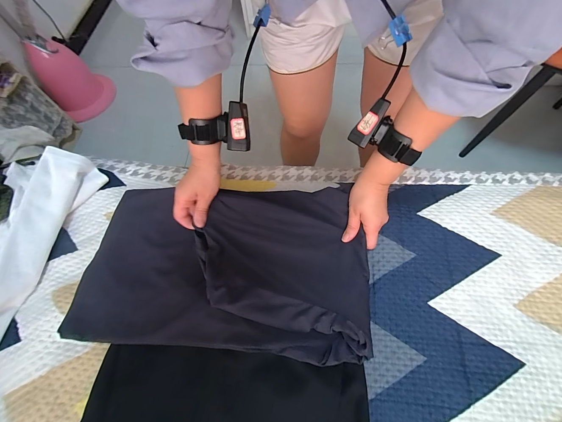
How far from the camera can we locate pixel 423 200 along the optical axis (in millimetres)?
463

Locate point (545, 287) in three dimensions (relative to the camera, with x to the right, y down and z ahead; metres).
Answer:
(0.384, 0.111, 0.383)

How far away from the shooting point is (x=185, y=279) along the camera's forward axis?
1.292ft

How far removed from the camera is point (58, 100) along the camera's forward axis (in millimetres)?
1226

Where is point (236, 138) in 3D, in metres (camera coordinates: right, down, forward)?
(-0.066, -0.108, 0.391)

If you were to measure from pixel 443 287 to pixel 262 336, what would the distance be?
0.27 metres

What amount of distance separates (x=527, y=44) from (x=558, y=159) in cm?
139.7

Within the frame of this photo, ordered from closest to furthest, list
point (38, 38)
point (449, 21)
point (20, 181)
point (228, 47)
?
point (449, 21) → point (228, 47) → point (20, 181) → point (38, 38)

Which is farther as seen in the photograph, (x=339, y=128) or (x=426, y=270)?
(x=339, y=128)

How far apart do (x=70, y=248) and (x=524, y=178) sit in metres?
0.82

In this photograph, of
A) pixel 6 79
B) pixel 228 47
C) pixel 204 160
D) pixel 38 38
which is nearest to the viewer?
pixel 228 47

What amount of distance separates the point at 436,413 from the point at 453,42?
0.43m

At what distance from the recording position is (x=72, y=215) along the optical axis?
0.48 m

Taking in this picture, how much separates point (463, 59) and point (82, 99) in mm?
1676

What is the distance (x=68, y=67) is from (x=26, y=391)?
60.48 inches

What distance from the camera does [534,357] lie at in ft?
1.14

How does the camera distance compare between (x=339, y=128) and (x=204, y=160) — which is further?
(x=339, y=128)

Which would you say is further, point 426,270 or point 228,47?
point 426,270

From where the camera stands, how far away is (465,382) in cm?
33.9

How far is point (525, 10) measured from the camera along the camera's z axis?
19.5 cm

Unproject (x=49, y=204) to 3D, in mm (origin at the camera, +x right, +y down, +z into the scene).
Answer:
(-393, -11, 447)

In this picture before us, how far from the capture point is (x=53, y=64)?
124.8cm

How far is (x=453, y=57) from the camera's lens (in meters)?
0.27
